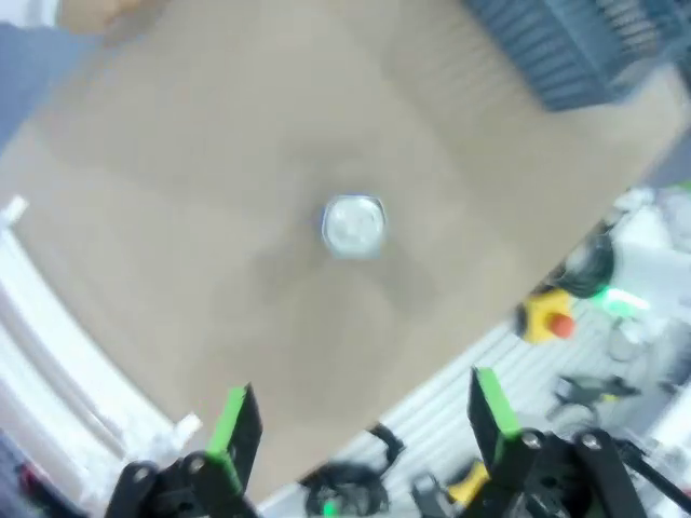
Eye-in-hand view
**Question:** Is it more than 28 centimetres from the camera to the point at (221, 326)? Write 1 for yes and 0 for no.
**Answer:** 1

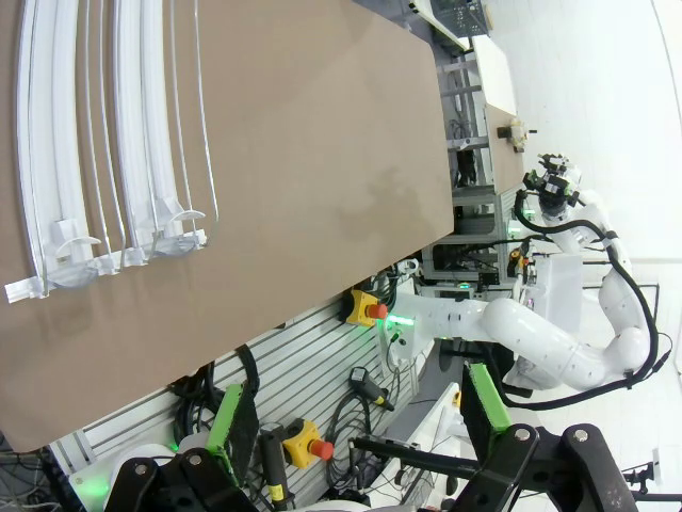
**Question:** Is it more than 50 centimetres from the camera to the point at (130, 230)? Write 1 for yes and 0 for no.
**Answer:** 0

